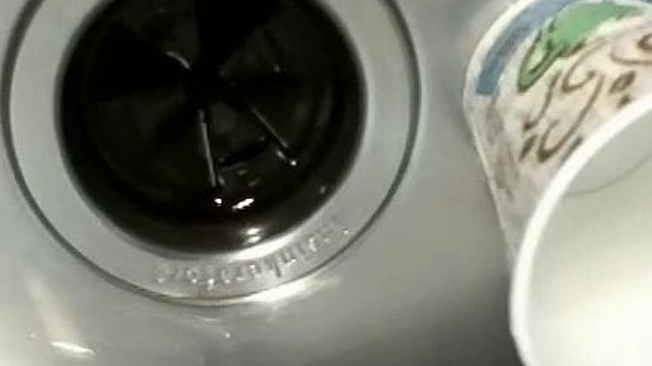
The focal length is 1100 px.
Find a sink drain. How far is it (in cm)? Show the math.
Position in the image: (213, 76)
Edges: (8, 103), (414, 103)
Apparent span = 414 - 8 = 406 px
Actual span ≈ 11.5 cm
Distance = focal length * actual span / apparent span = 1100 * 11.5 / 406 = 31.2 cm
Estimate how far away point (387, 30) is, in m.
0.31
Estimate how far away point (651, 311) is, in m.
0.27
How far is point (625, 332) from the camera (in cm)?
26.4
